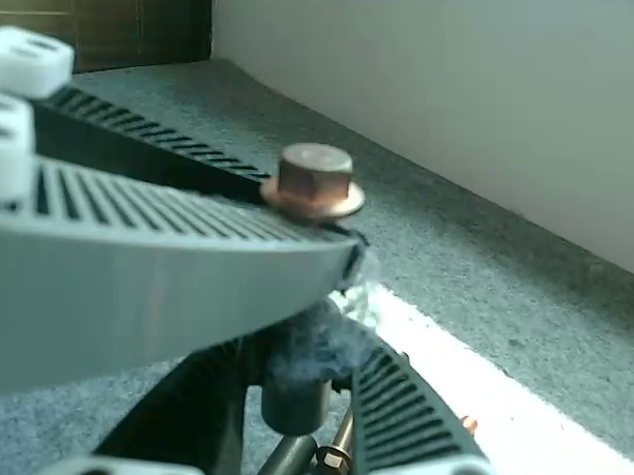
**How far is the dark sleeve at <292, 396> from where the picture was taken?
(A) 51.1 cm (B) 24.3 cm (C) 11.5 cm**
C

**Point <316, 53> is how far from the camera?
(A) 59.0 cm (B) 8.9 cm (C) 31.4 cm (D) 16.7 cm**
A

**please estimate depth for point <334, 101>
(A) 33.3 cm (B) 59.7 cm (C) 106.9 cm**
B

**how far is the dark sleeve at <292, 396> from point <334, 101> in real life
(A) 52.7 cm (B) 82.4 cm (C) 21.6 cm (D) 33.7 cm**
A

**Which one is closer up, point <465, 129> or point <426, 272>?
(A) point <426, 272> (B) point <465, 129>**
A

**How far does the camera sit from point <491, 45>?
(A) 77.1 cm (B) 239.5 cm (C) 43.8 cm (D) 135.9 cm**
C

**How much distance separates the camera from point <623, 152>?
(A) 17.9 cm (B) 85.6 cm (C) 39.1 cm**
C

